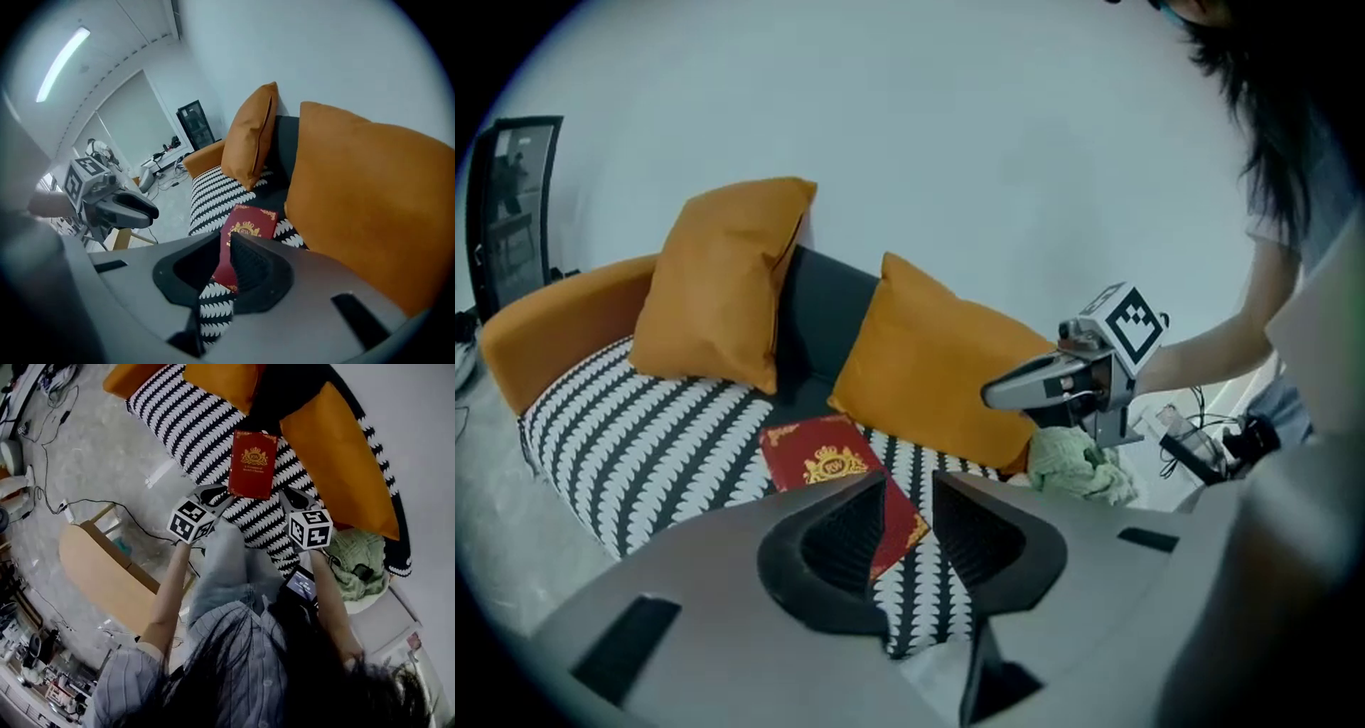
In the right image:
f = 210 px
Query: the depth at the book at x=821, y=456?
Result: 0.323 metres
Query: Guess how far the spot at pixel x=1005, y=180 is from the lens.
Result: 0.418 metres
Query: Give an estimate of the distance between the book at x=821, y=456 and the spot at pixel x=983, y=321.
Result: 0.400 metres
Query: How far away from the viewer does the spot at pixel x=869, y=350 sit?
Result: 0.436 metres
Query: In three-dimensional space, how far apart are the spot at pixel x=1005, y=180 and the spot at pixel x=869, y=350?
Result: 0.545 metres
